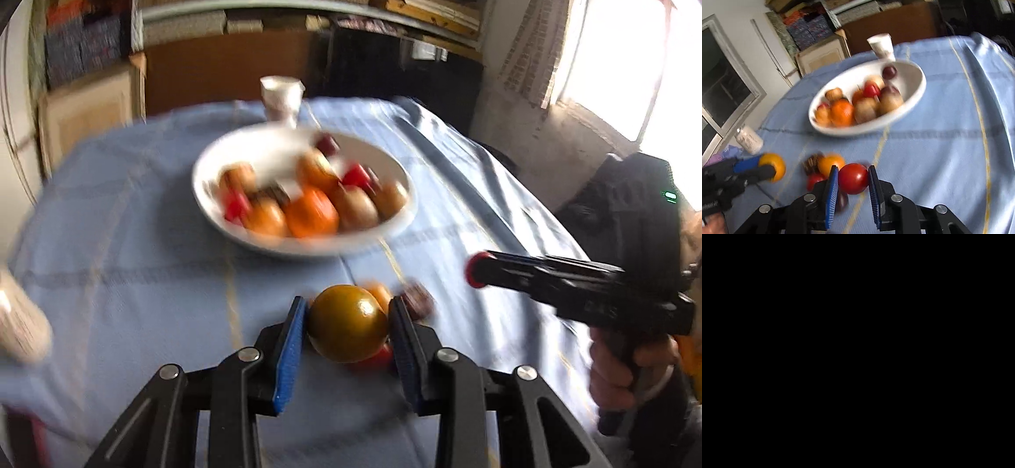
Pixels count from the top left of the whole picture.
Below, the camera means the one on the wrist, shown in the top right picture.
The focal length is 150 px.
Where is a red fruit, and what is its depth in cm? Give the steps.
Location: (853, 178)
Opposite edges: (853, 162), (853, 194)
Apparent size = 194 - 162 = 32 px
Actual size ≈ 2.7 cm
Distance = focal length × actual size / apparent size = 150 × 2.7 / 32 = 12.7 cm
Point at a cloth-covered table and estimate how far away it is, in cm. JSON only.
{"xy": [949, 161], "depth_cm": 15.9}
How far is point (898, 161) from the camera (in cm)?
19.4
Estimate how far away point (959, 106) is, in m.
0.20
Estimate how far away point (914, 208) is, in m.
0.07
